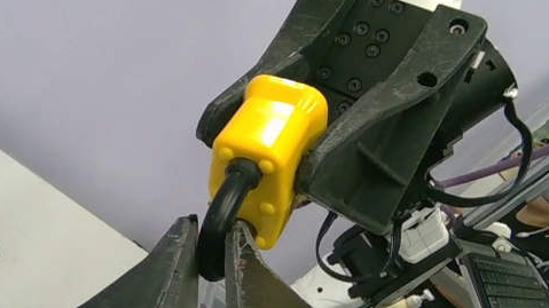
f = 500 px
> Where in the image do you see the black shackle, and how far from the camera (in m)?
(220, 218), 0.14 meters
